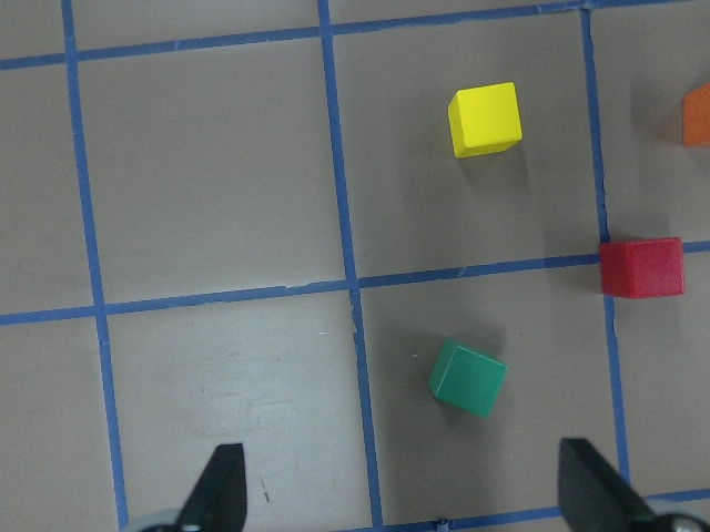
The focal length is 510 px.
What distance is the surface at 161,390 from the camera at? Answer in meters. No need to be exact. 0.48
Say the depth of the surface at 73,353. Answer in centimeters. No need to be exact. 48
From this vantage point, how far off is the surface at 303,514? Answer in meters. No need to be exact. 0.49
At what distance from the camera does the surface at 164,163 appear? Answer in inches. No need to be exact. 19
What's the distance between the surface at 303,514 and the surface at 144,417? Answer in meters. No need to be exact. 0.18
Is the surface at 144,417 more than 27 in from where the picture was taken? no
